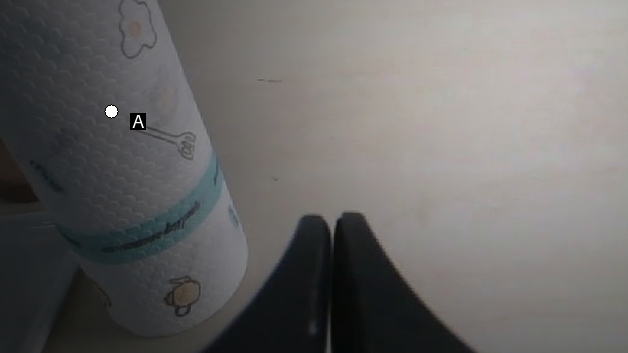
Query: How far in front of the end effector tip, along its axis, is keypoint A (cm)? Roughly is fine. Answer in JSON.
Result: {"value_cm": 12}
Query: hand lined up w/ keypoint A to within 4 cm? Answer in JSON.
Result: {"value": false}
